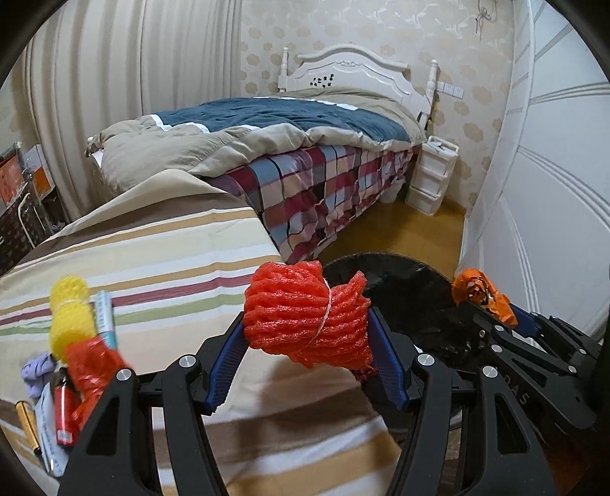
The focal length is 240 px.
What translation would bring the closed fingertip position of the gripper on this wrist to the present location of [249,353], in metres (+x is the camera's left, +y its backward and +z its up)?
(0.040, -0.022, -0.034)

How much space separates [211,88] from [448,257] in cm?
242.0

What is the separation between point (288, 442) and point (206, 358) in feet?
0.28

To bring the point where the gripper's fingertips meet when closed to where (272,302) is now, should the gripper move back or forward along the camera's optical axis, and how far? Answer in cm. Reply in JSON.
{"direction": "back", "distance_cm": 2.9}

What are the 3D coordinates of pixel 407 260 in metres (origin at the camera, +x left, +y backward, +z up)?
(-0.164, -0.354, -0.006)

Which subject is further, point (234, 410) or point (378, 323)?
point (234, 410)

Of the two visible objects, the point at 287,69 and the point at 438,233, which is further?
the point at 287,69

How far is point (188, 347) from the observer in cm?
14.9

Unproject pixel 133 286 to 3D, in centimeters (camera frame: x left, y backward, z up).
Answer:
(16.9, -18.3, -2.9)

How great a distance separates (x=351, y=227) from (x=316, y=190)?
30.29 inches

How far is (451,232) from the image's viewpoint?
1516 mm

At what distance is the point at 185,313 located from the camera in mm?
171

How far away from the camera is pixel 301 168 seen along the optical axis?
0.58 metres

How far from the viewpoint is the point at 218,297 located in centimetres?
18.6

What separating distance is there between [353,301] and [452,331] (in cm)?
29.8

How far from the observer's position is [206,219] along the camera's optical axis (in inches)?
10.55

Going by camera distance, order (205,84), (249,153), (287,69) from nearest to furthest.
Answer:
1. (249,153)
2. (205,84)
3. (287,69)

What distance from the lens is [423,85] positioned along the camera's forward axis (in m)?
1.35

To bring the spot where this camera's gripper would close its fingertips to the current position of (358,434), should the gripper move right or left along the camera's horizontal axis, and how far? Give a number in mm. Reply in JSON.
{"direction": "right", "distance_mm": 33}

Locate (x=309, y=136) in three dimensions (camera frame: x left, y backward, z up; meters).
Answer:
(-0.009, -0.567, 0.319)

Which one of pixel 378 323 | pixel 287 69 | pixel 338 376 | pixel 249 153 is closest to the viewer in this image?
pixel 378 323

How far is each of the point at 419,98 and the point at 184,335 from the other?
82.77 inches

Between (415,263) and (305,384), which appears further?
(415,263)

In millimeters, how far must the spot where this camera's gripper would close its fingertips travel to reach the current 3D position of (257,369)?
55

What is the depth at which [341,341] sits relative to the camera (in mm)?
98

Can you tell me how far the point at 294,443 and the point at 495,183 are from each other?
1.50 m

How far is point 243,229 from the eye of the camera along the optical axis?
0.26m
